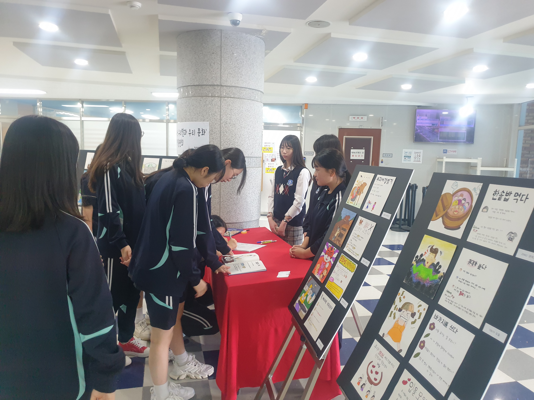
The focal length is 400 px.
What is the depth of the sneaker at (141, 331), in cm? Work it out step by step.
Edges: (144, 318), (144, 340)
True span across the view ≈ 17.7 cm
Apparent span = 340 − 318 = 22 px
Depth = focal length × true span / apparent span = 400 × 17.7 / 22 = 321.8 cm
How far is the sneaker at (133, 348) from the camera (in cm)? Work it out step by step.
Edges: (119, 345), (149, 347)
True span across the view ≈ 21.9 cm
Apparent span = √((149 − 119)² + (347 − 345)²) = 30 px
Depth = focal length × true span / apparent span = 400 × 21.9 / 30 = 292.0 cm
